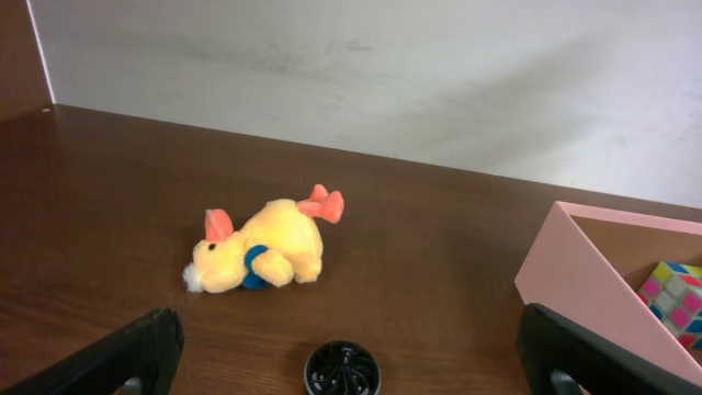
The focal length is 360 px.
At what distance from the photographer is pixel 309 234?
0.320 metres

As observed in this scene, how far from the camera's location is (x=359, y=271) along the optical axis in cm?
36.1

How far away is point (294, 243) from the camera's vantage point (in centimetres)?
30.8

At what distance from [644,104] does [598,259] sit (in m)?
0.432

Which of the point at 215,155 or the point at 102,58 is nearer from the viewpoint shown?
the point at 215,155

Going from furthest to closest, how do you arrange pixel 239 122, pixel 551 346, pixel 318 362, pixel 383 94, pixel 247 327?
1. pixel 239 122
2. pixel 383 94
3. pixel 247 327
4. pixel 318 362
5. pixel 551 346

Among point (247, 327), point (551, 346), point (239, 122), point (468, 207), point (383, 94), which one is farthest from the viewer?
point (239, 122)

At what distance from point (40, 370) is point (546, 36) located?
2.158 feet

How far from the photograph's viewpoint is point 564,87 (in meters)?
0.541

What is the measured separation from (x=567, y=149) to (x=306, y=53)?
0.454 metres

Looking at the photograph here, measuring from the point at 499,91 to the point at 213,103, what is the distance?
1.522 feet

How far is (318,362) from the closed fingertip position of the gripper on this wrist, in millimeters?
171

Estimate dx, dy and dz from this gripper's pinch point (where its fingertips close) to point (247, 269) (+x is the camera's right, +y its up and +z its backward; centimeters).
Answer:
(-9.0, -2.7, -21.1)

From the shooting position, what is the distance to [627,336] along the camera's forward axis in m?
0.230

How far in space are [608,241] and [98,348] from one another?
383 millimetres

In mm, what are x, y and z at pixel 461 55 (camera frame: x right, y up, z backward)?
(161, 213, -529)

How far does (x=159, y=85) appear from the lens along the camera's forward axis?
587 millimetres

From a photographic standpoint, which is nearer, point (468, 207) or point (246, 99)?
point (468, 207)

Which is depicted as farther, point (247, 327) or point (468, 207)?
point (468, 207)

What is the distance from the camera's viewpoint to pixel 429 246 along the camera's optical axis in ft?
1.363

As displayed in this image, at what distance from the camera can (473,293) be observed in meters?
0.358

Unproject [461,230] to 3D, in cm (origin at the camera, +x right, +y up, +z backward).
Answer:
(13.8, -4.1, -45.4)

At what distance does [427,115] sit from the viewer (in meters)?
0.577

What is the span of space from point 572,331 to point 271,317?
0.260 meters

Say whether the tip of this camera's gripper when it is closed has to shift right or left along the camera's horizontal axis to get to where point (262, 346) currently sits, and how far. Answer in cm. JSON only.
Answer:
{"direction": "left", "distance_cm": 6.9}

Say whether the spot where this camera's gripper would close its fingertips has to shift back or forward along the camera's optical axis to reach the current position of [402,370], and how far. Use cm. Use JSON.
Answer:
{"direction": "forward", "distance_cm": 17.7}

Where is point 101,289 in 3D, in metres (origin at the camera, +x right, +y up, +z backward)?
(-0.212, -0.076, -0.296)
